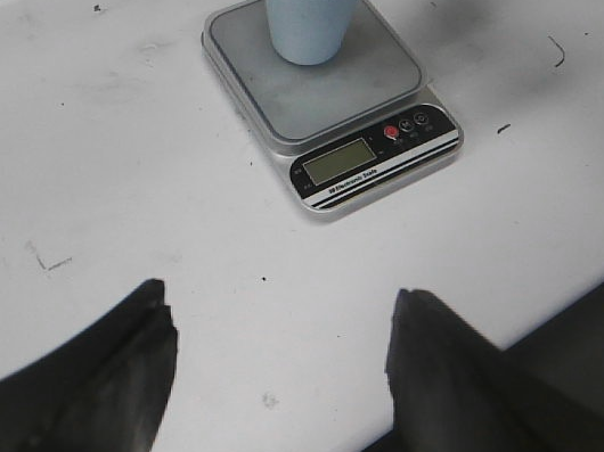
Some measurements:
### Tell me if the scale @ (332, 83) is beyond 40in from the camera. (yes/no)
No.

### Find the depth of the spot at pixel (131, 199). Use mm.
Roughly 418mm.

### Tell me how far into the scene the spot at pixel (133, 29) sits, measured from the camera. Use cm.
Roughly 49.2cm.

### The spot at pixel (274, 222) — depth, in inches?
Roughly 16.4in.

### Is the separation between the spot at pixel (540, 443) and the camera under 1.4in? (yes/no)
No.

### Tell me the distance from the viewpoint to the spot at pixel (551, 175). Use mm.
Roughly 451mm.

